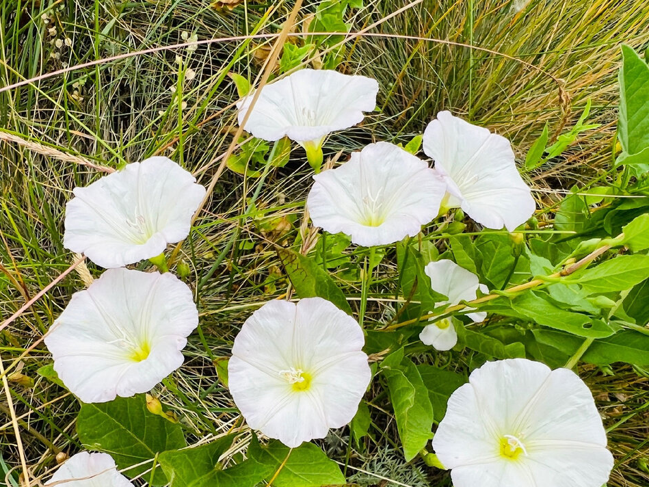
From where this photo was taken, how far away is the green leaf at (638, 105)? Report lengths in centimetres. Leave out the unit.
19.8
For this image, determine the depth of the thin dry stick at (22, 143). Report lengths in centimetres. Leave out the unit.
20.5
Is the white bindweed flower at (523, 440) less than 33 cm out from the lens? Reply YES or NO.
YES
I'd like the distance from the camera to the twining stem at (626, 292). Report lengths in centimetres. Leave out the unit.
18.6
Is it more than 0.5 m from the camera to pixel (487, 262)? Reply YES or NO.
NO
